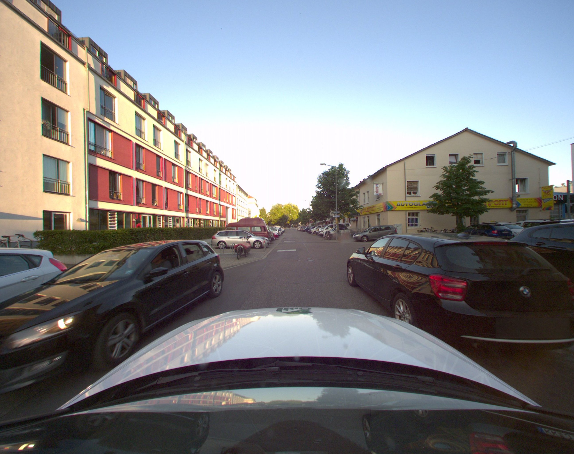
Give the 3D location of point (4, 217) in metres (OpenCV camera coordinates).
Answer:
(-15.55, -0.45, 11.64)

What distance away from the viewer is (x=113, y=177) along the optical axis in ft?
63.4

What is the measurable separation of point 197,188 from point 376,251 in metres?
36.2

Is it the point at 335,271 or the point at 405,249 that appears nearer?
the point at 405,249

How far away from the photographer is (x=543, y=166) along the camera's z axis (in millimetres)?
23830

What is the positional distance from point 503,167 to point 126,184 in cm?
3958

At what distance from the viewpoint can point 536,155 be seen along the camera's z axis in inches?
928

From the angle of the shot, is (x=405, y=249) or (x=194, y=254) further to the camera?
(x=194, y=254)

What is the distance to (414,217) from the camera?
24.2 meters

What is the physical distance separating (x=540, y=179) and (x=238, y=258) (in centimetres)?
3368

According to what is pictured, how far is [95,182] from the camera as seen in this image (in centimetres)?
1722

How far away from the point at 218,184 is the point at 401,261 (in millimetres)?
46386

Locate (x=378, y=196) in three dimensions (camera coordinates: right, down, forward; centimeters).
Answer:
(1121, -373, 2749)

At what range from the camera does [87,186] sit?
16475 millimetres

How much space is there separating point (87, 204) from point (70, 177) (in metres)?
2.10

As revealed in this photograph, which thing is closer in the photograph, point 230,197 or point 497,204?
point 497,204

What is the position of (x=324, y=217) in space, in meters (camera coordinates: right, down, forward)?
(6.64, -1.70, 42.89)

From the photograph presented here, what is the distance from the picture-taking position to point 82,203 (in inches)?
629

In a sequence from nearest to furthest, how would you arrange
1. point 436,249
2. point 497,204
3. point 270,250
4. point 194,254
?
point 436,249 → point 194,254 → point 270,250 → point 497,204

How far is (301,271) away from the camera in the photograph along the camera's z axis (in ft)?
24.6

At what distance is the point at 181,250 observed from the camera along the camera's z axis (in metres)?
4.46

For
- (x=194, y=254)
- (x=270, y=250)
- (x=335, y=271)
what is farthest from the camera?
(x=270, y=250)

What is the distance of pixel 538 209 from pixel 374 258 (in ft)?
107
